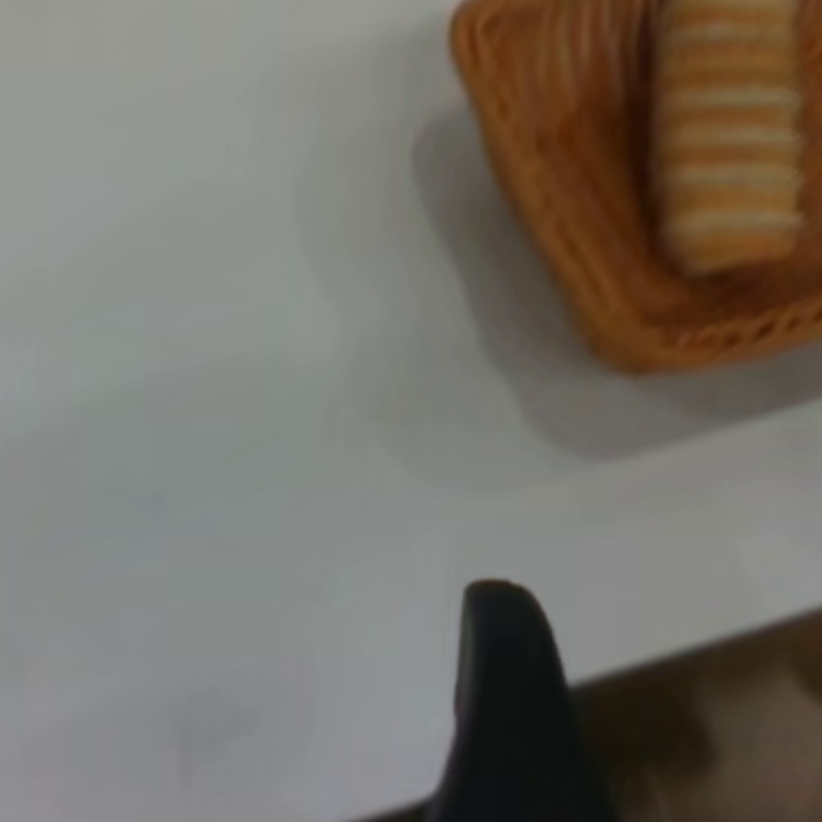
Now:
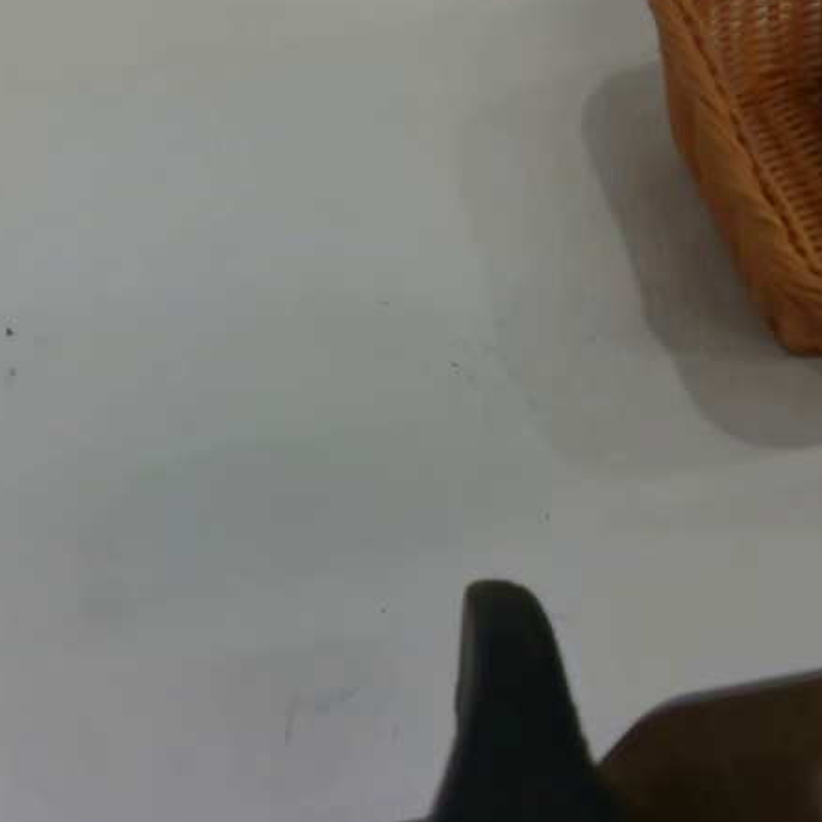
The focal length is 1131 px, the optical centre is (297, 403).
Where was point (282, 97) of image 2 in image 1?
[129, 151]
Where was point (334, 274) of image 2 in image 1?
[195, 328]
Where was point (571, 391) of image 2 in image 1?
[421, 424]
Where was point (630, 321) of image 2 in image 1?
[469, 352]
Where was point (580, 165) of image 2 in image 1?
[414, 204]
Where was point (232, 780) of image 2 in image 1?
out of view
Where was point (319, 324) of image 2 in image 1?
[185, 378]
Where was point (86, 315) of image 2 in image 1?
out of view
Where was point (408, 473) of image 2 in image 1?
[280, 516]
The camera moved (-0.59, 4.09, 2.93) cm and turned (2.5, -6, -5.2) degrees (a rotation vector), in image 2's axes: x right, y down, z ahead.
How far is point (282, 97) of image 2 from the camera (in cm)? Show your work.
Same point in image 1: (129, 151)
Lens distortion: small
Corrected for the turn = (129, 151) rotated by (-2.5, 6, 5.2) degrees = (270, 196)
Parallax in y = 196 − 97 = 99 px
Pixels from centre = 196 − 403 = -207 px
Depth = (focal length × move down − pixels from centre × move ahead) ÷ parallax = (1131 × 4.09 − (-207) × 2.93) ÷ 99 = (4625.79 − (-606.51)) ÷ 99 = 5232.3 ÷ 99 = 52.9 cm
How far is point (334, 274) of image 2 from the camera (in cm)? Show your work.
Same point in image 1: (195, 328)
Lens distortion: small
Corrected for the turn = (195, 328) rotated by (-2.5, 6, 5.2) degrees = (319, 374)
Parallax in y = 374 − 274 = 100 px
Pixels from centre = 374 − 403 = -29 px
Depth = (focal length × move down − pixels from centre × move ahead) ÷ parallax = (1131 × 4.09 − (-29) × 2.93) ÷ 100 = (4625.79 − (-84.97)) ÷ 100 = 4710.76 ÷ 100 = 47.1 cm
